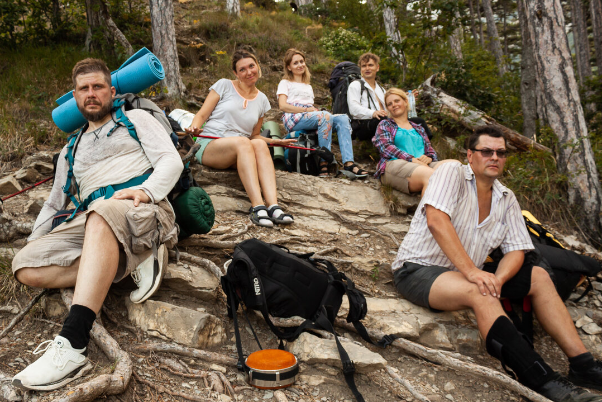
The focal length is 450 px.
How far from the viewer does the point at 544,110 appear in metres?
6.26

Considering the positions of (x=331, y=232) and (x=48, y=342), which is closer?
(x=48, y=342)

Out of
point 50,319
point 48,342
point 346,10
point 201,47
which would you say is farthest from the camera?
point 346,10

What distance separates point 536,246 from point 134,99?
3.57 m

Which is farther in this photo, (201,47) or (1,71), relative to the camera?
(201,47)

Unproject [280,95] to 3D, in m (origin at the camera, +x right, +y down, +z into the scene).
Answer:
(-0.30, -1.55, 6.68)

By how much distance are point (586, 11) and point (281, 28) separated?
11246 millimetres

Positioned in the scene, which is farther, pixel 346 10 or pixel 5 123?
pixel 346 10

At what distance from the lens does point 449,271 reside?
3.44 m

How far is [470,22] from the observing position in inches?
326

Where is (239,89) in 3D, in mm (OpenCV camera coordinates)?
(-758, -1367, 5603)

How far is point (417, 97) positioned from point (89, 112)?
6.28m

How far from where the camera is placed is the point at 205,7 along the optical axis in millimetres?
14899

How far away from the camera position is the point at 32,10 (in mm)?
9113

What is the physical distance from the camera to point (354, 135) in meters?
6.95

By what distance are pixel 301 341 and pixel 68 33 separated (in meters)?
8.76

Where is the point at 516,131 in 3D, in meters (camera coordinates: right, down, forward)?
(3.94, -1.27, 8.30)

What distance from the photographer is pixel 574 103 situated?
237 inches

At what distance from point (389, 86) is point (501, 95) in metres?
2.17

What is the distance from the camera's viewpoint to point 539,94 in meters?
6.29

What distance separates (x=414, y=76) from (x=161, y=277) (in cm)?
743

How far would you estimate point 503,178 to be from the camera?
610 cm

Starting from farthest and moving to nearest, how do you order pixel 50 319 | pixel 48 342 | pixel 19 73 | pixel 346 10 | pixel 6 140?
1. pixel 346 10
2. pixel 19 73
3. pixel 6 140
4. pixel 50 319
5. pixel 48 342
